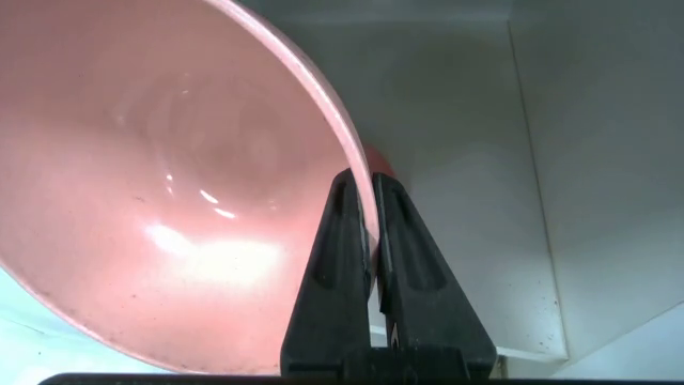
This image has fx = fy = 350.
The surface at column 438, row 179 lies at a distance from the surface at column 95, row 257 of about 32.4 centimetres.
Of the pair the surface at column 438, row 179 and the surface at column 129, row 188, the one farther out is the surface at column 438, row 179.
The depth of the surface at column 290, row 96 is 12.9 centimetres.
Of the surface at column 95, row 257 and the surface at column 620, row 311, the one sitting further away is the surface at column 620, row 311.
Measured point to point, the surface at column 35, row 205 and the surface at column 129, row 188 are 3.4 centimetres apart.
The surface at column 63, row 167 has a depth from the camera of 14.7 centimetres.
The real-world distance between the surface at column 63, row 167 and the surface at column 290, row 96 is approximately 10.2 centimetres.
